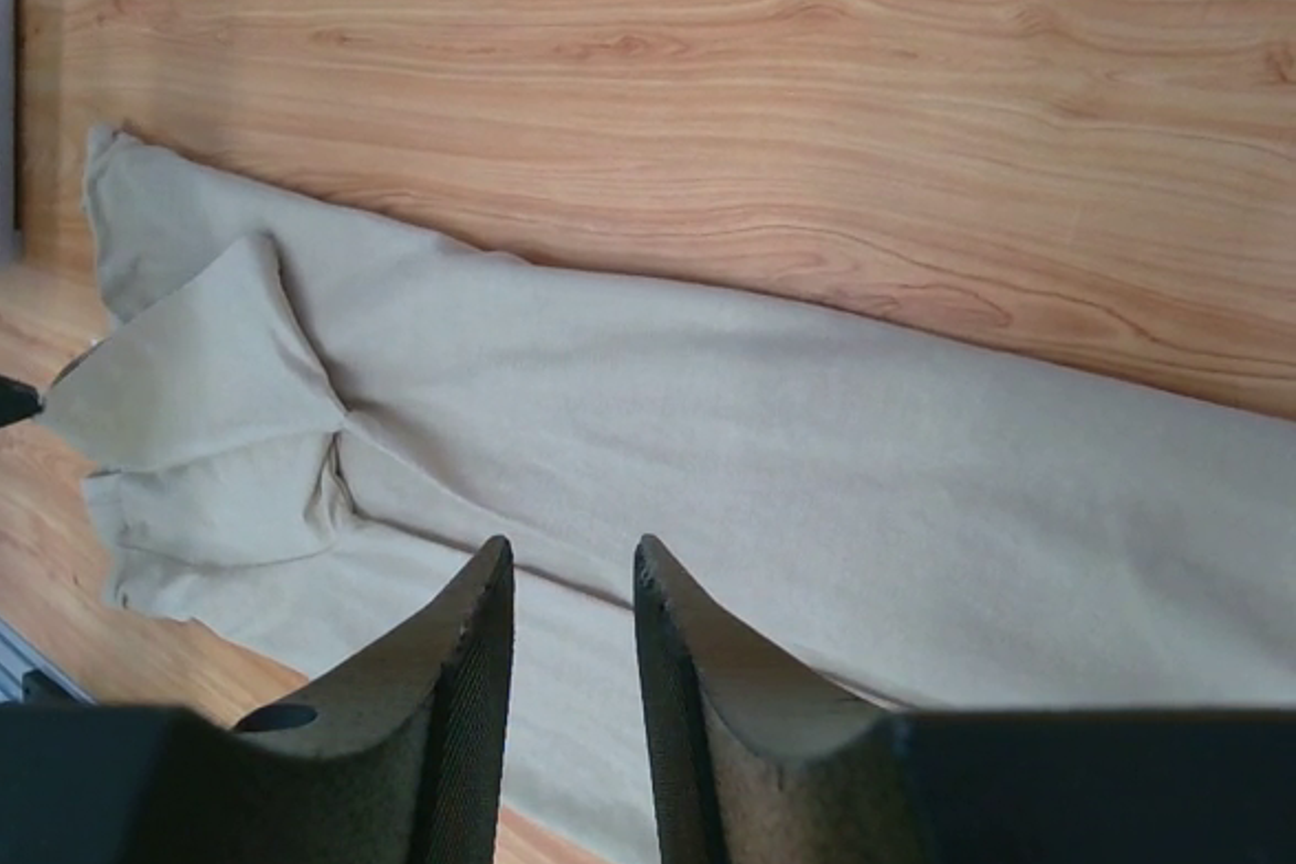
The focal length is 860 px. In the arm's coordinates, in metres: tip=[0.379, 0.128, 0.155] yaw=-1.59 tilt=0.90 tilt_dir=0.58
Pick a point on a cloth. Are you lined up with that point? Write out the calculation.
Cloth: at (333, 397)
Spot straight below the gripper: (837, 449)
Error right in the picture ≈ -0.220 m
Error up in the picture ≈ 0.003 m
Picture right, in the arm's axes = (cos(yaw), sin(yaw)) = (cos(-1.59), sin(-1.59)) = (-0.019, -1.000)
Picture up, in the arm's axes = (-sin(yaw), cos(yaw)) = (1.000, -0.019)
Move = error right × picture right + error up × picture up = -0.220 × (-0.019, -1.000) + 0.003 × (1.000, -0.019) = (0.007, 0.220) m
New position = tip + move = (0.379, 0.128) + (0.007, 0.220) = (0.386, 0.348) m
Distance to move = √(0.007² + 0.220²) = 0.220 m
Lined up (within 0.02 m)? 0.220 ≥ 0.02, so no
